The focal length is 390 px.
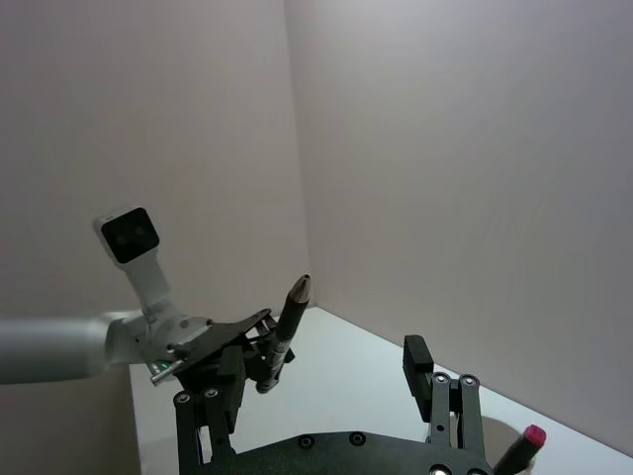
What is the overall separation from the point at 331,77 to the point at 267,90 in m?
0.191

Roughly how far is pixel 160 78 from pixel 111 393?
71.6 centimetres

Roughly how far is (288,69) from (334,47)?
19.5 centimetres

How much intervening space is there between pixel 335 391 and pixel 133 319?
1.226ft

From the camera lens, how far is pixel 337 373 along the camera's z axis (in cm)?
72.2

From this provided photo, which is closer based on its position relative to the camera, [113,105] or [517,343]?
[517,343]

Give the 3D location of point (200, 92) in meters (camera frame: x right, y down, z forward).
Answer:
(-0.262, -0.331, 0.884)

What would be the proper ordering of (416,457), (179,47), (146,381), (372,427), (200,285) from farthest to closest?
(200,285) → (179,47) → (146,381) → (372,427) → (416,457)

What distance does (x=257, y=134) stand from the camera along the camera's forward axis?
96.5 centimetres

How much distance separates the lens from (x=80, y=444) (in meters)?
0.872

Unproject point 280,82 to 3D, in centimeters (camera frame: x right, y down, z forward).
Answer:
(-8.7, -38.8, 97.1)

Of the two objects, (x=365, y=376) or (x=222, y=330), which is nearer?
(x=222, y=330)

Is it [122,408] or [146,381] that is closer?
[146,381]

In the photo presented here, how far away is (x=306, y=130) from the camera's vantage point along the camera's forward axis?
3.261 ft

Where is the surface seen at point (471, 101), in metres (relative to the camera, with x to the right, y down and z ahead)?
(0.224, -0.196, 0.556)

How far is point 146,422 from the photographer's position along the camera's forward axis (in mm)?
640

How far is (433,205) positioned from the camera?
2.150ft

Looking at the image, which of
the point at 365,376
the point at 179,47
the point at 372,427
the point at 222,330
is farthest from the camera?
the point at 179,47

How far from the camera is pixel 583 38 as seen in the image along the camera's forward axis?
419 mm

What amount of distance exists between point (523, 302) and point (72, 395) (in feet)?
3.007

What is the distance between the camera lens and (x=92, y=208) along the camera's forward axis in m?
0.815

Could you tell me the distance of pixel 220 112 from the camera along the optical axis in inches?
35.90

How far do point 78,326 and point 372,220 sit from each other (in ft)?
1.852
